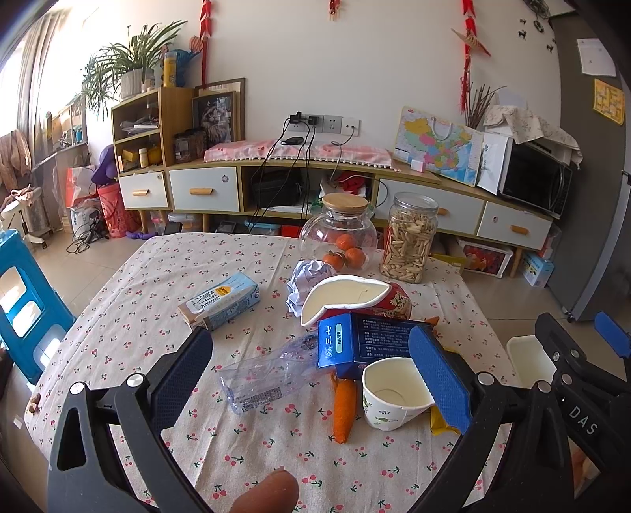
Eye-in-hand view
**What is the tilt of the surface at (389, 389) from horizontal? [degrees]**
~52 degrees

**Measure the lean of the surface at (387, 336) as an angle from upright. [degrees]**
~73 degrees

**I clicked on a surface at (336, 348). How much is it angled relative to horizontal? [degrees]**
~35 degrees

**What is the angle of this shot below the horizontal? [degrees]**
~32 degrees

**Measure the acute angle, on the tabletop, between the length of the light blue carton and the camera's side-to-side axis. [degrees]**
~49 degrees

